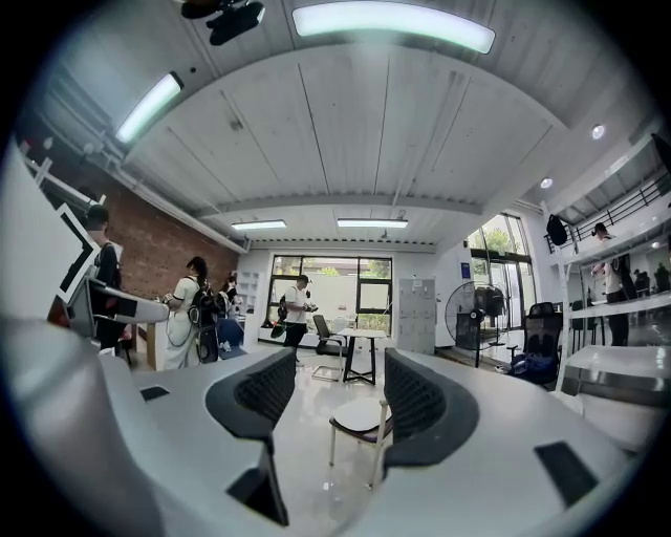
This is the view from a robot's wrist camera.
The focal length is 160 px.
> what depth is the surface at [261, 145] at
1.65 m
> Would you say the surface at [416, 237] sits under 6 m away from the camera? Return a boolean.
True
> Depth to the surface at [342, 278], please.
4.80 m
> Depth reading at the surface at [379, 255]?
4.77 m
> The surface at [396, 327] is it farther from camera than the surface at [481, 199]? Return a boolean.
True
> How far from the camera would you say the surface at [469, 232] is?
3.02 m
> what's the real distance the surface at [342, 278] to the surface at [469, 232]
3.56 m
